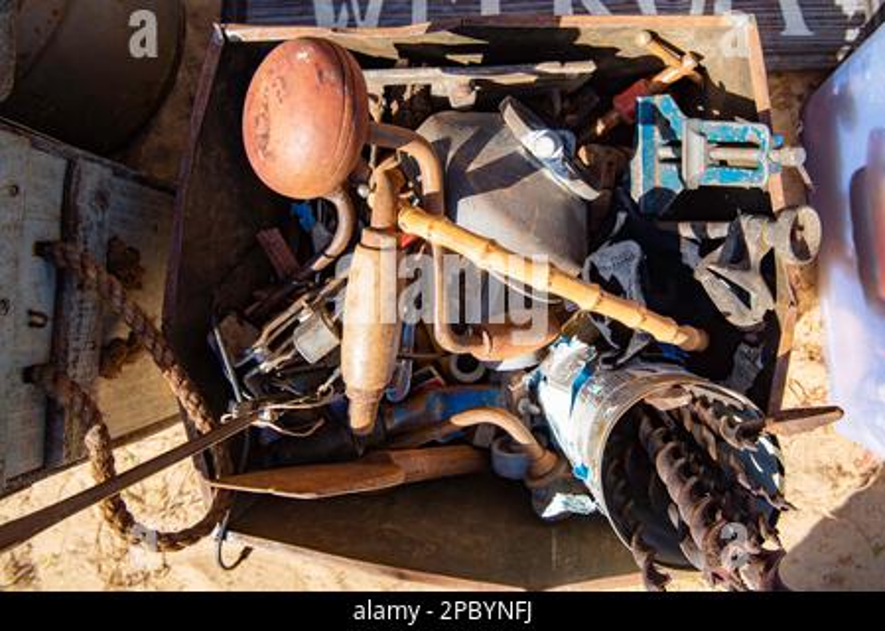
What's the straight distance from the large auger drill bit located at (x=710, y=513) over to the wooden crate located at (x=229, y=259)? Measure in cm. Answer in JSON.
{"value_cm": 50.0}
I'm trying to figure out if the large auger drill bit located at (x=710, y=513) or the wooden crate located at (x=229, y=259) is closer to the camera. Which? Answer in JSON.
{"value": "large auger drill bit"}
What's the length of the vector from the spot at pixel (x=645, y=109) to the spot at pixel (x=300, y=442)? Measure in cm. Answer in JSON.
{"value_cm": 43.8}
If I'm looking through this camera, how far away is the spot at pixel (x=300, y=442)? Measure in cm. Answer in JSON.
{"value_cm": 117.6}
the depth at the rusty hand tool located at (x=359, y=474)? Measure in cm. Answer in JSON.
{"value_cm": 109.1}
